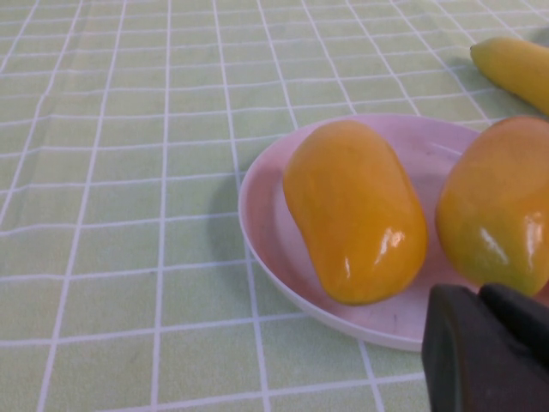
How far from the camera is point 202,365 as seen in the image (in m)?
0.240

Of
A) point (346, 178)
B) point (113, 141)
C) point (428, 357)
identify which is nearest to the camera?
point (428, 357)

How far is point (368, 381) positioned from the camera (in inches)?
9.16

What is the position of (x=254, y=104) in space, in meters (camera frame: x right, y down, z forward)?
(-0.014, -0.087, 0.415)

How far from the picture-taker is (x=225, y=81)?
44.3 centimetres

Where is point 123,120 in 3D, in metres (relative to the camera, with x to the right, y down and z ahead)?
(-0.112, -0.071, 0.397)

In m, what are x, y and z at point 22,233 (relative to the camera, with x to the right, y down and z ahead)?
(-0.145, 0.012, 0.305)

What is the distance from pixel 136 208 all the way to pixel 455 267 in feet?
0.618

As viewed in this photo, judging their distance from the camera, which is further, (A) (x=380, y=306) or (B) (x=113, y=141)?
(B) (x=113, y=141)

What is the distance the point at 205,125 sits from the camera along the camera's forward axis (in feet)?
1.283

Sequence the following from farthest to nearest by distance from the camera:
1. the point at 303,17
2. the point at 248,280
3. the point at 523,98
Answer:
the point at 303,17, the point at 523,98, the point at 248,280

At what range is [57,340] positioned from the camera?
251mm

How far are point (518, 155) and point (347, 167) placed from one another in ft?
0.271

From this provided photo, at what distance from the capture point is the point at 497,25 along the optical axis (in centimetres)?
52.4

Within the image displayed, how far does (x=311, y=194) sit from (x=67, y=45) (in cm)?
35.7

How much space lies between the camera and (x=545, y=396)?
7.0cm

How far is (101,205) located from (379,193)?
17.7 centimetres

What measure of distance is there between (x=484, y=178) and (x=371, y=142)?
57mm

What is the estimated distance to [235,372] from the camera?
237 millimetres

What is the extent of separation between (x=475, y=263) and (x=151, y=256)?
0.169 metres

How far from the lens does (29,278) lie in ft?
0.916

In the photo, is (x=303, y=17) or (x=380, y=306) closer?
(x=380, y=306)

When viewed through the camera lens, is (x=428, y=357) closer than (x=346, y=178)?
Yes
